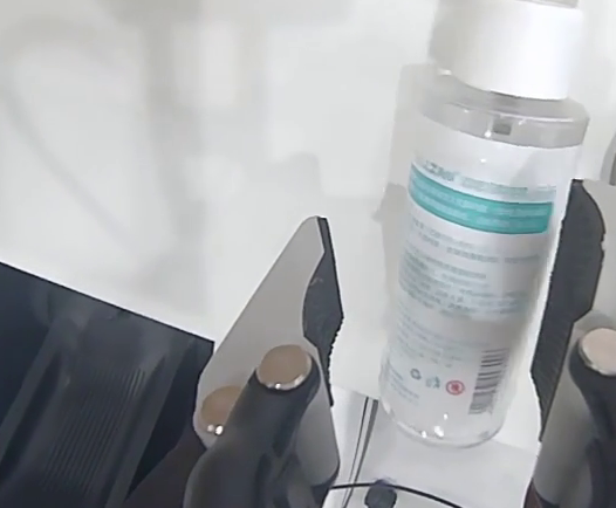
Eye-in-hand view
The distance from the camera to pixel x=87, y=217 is 8.0 inches.
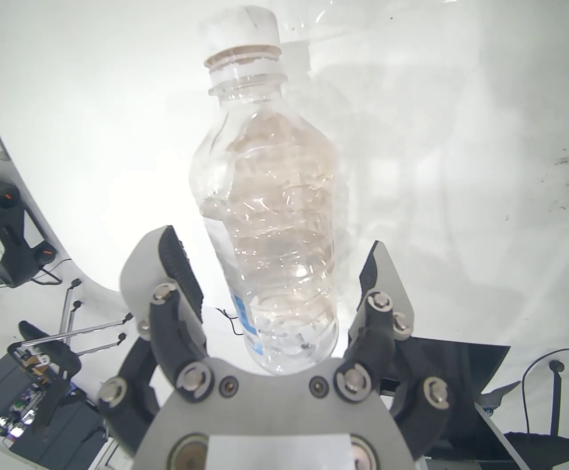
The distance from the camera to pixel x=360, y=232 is 5.5 inches.
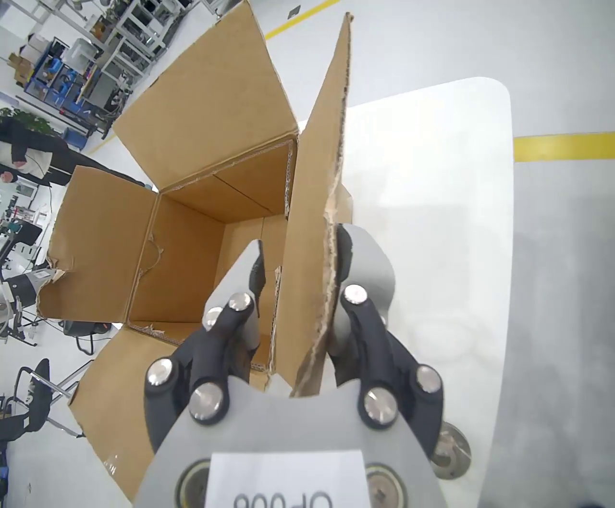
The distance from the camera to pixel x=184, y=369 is 2.7 inches.
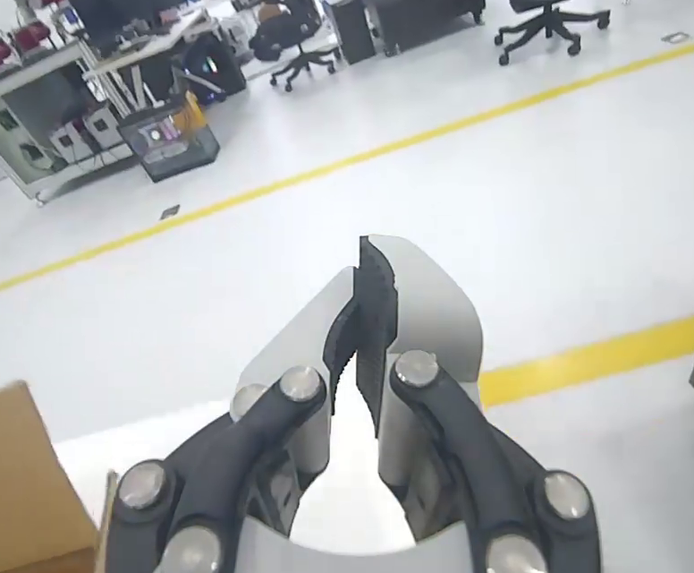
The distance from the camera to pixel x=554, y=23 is 90.9 inches.
